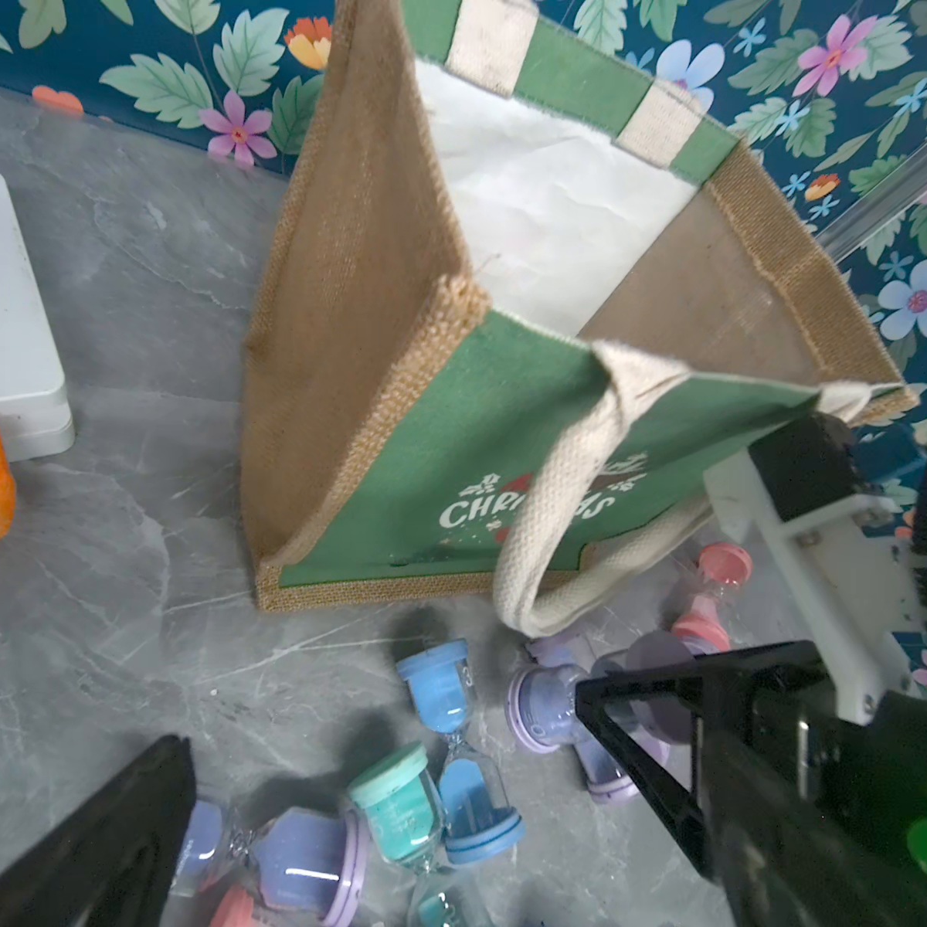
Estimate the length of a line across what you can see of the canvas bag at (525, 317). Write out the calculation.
Actual span: about 33.8 cm
Edge pixels: (260, 292), (883, 351)
Span in the image = sqrt((883 - 260)^2 + (351 - 292)^2) = 626 px
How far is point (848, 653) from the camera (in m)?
0.15
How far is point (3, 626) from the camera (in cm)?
24.1
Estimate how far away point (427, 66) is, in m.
0.23
